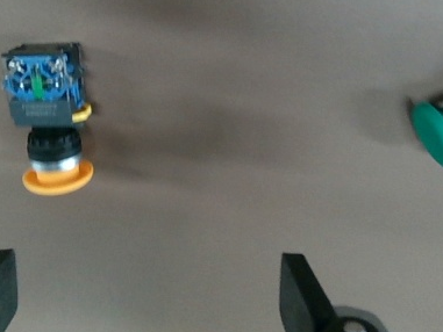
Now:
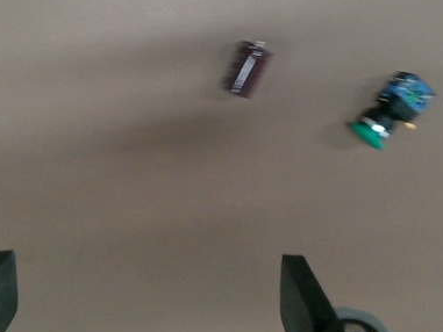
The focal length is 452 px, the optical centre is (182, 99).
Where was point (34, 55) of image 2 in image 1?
out of view
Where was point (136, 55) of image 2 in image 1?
out of view
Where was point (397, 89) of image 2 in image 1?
out of view
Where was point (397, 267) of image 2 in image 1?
out of view
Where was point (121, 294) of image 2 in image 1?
out of view
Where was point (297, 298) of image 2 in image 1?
on the gripper
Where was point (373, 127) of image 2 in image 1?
out of view
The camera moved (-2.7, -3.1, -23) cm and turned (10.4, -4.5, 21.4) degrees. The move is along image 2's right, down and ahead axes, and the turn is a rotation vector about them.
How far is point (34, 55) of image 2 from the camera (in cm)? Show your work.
Same point in image 1: out of view, so can't triangulate
Depth by eye ≈ 46.0 cm
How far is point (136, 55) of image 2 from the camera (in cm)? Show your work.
Same point in image 1: out of view, so can't triangulate
Depth by eye ≈ 45.8 cm
